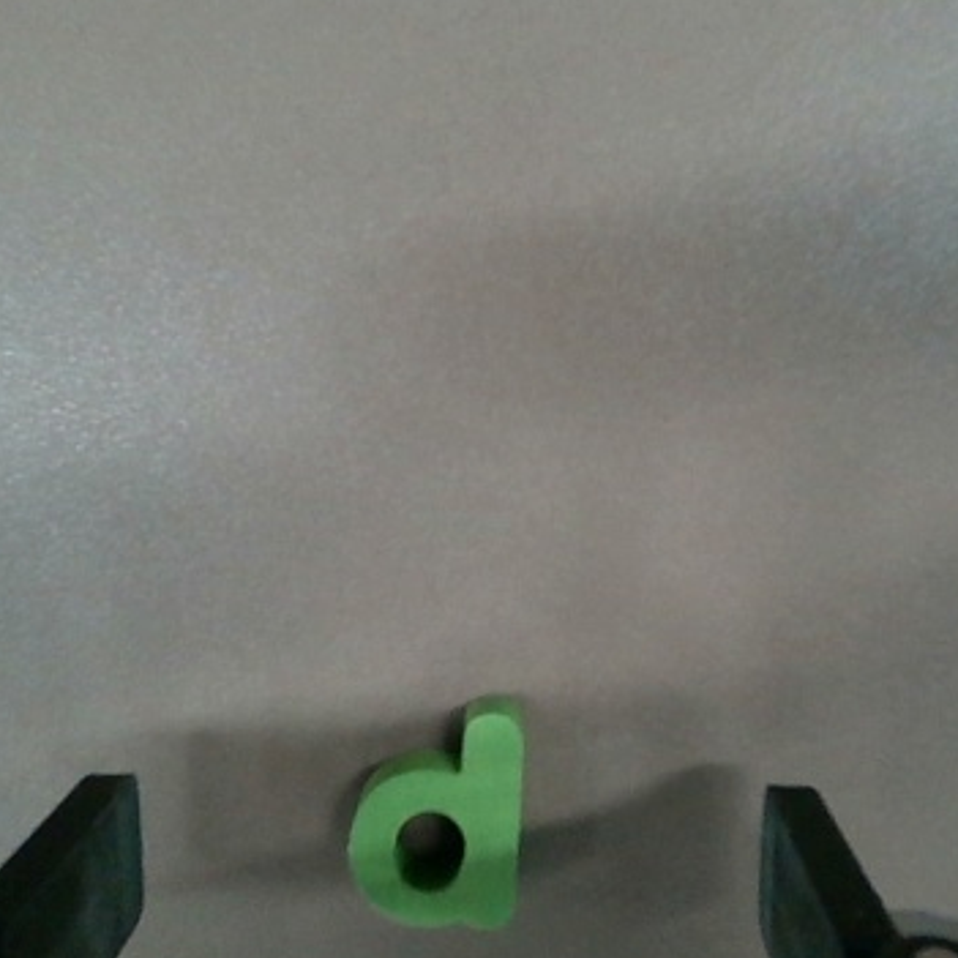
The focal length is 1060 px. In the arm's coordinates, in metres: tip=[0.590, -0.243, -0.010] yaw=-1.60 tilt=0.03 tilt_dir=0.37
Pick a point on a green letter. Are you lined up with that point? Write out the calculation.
Green letter: at (440, 872)
Going straight down, the gripper lands at: (452, 834)
Error right in the picture ≈ -0.001 m
Error up in the picture ≈ -0.001 m
Picture right, in the arm's axes = (cos(yaw), sin(yaw)) = (cos(-1.60), sin(-1.60)) = (-0.029, -1.000)
Picture up, in the arm's axes = (-sin(yaw), cos(yaw)) = (1.000, -0.029)
Move = error right · picture right + error up · picture up = -0.001 · (-0.029, -1.000) + (-0.001) · (1.000, -0.029) = (-0.001, 0.001) m
Target = tip + move = (0.590, -0.243) + (-0.001, 0.001) = (0.589, -0.242) m
Length of the move = √((-0.001)² + 0.001²) = 0.001 m
Lined up (within 0.02 m)? 0.001 < 0.02, so yes
